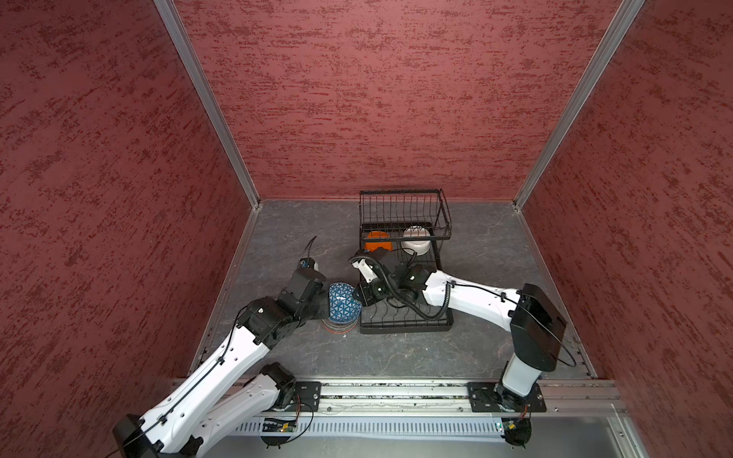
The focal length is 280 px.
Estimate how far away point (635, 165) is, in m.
0.721
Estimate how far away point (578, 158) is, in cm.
92.2
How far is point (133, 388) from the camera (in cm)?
64.4
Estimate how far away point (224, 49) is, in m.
0.809
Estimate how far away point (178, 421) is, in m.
0.396
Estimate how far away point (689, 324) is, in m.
0.592
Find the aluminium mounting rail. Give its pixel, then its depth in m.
(339, 397), 0.763 m
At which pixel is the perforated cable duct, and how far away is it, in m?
(490, 425), 0.717 m
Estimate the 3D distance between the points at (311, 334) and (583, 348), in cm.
87.4
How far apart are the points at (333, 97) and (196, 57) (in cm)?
41.2
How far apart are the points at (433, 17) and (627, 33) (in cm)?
52.6
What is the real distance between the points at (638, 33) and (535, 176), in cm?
52.3
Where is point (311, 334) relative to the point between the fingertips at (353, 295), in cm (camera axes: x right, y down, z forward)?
-13.6, 13.4, 5.4
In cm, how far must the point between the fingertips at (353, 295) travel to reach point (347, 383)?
24.6
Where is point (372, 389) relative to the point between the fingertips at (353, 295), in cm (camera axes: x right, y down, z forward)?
5.6, 25.2, -4.1
